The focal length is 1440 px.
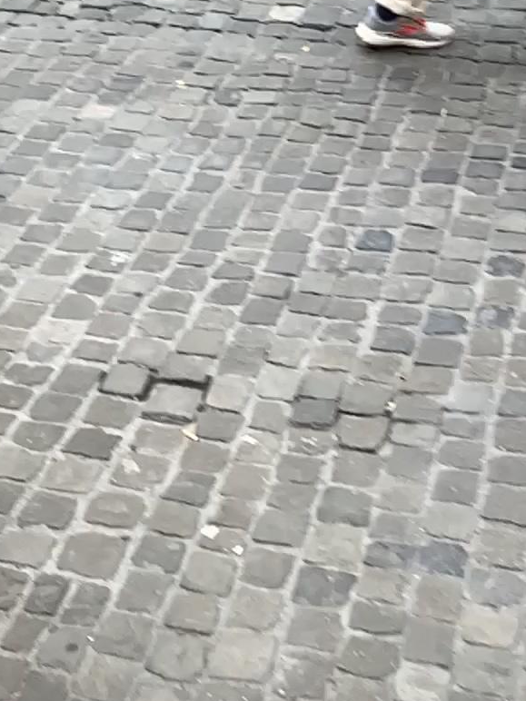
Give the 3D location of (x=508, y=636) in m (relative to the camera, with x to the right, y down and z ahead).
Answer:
(0.40, 0.47, 2.38)

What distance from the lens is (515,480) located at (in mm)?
2708

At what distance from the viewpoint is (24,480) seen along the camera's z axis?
2.72m

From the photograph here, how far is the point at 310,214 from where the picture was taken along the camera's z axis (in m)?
3.53

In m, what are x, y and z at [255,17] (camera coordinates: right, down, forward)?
(-0.02, -1.06, 4.59)

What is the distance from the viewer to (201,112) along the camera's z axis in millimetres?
4025

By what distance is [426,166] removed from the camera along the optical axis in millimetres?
3737

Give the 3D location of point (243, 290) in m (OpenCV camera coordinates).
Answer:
(-0.05, -0.14, 3.26)

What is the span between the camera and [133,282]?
3.29m

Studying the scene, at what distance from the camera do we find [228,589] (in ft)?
8.15

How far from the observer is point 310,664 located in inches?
92.1

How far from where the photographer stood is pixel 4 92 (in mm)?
4166
